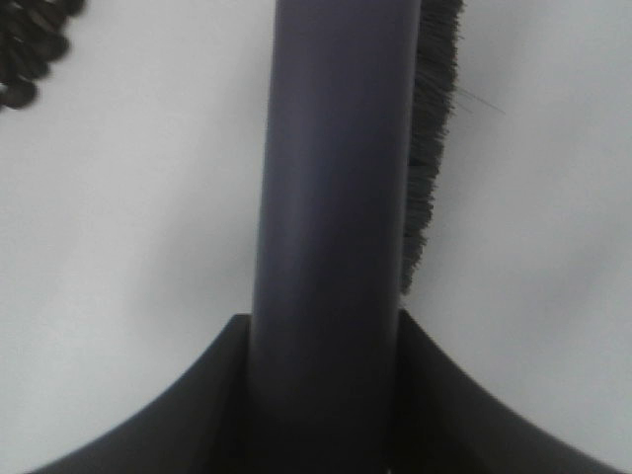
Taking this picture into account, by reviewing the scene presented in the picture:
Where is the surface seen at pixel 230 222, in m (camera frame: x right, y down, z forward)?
(-0.032, 0.001, 0.183)

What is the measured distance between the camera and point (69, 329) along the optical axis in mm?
184

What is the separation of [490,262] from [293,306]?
0.12 meters

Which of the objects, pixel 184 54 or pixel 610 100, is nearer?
pixel 184 54

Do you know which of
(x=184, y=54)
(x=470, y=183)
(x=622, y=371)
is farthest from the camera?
(x=622, y=371)

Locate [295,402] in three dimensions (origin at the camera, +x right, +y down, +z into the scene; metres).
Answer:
(-0.004, 0.035, 0.095)

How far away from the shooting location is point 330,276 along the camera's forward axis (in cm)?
9.7

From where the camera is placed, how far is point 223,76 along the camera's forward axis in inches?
6.84

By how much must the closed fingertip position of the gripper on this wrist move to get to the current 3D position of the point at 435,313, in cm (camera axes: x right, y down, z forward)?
(4.8, 0.6, 7.7)

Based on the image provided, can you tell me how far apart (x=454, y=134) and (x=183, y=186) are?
10.3 centimetres

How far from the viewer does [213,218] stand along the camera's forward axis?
7.15 inches

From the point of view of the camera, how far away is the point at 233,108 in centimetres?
17.6

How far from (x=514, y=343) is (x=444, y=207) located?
65 mm

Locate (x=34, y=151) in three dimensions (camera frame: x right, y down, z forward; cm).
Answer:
(-9.7, -2.4, 17.2)

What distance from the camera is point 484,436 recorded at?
0.07 metres

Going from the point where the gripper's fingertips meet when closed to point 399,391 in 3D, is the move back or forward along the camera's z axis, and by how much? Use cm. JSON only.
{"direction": "back", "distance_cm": 2.1}

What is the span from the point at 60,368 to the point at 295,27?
0.513 feet

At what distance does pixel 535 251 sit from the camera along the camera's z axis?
0.653ft

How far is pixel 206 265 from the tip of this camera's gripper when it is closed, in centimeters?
7.7

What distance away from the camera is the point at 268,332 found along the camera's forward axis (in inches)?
3.90

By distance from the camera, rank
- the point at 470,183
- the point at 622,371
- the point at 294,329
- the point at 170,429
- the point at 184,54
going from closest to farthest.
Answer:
the point at 170,429 < the point at 294,329 < the point at 184,54 < the point at 470,183 < the point at 622,371

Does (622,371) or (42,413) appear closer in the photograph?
(42,413)

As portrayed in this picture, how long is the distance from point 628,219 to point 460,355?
87 millimetres

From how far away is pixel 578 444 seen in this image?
0.21 meters

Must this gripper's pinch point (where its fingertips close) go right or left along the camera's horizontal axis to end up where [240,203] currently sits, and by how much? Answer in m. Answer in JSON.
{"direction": "left", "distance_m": 0.028}

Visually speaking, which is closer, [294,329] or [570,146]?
[294,329]

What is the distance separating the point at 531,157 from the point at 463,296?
0.06 m
